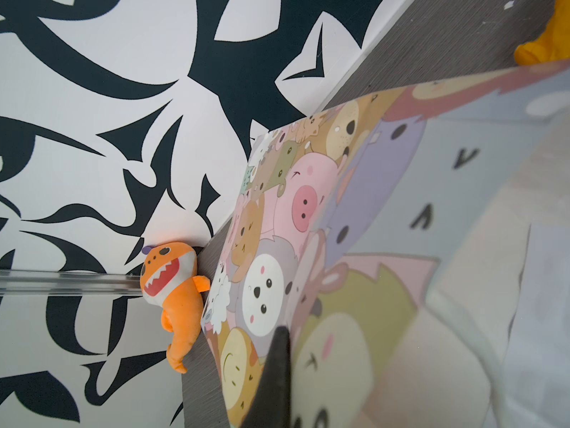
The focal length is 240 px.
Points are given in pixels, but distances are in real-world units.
* **point (213, 259) to point (128, 155) straight line:** 24 cm
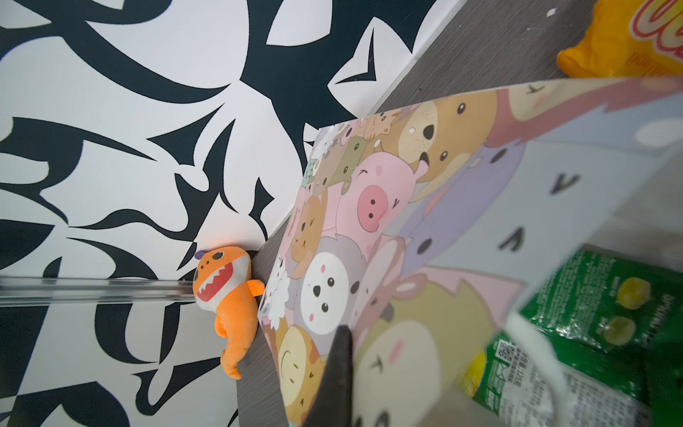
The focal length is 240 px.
* **point (292, 38) to point (433, 67) straight line:** 19 cm
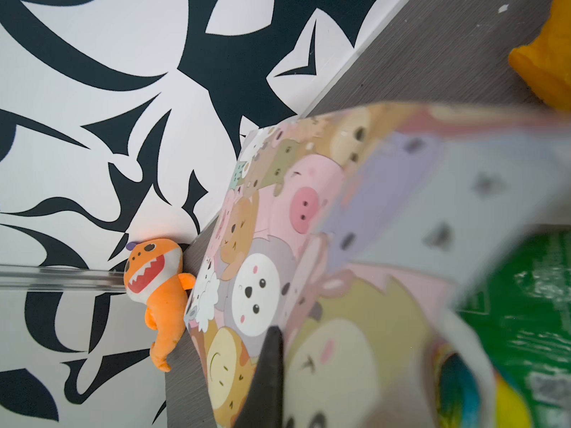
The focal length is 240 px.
* **point (205, 283) to point (42, 333) straight line:** 47 cm
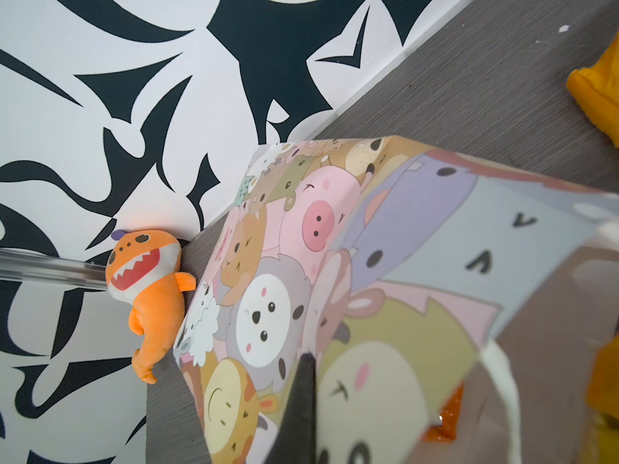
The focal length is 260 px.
* **point (35, 200) to point (184, 350) straight line:** 37 cm
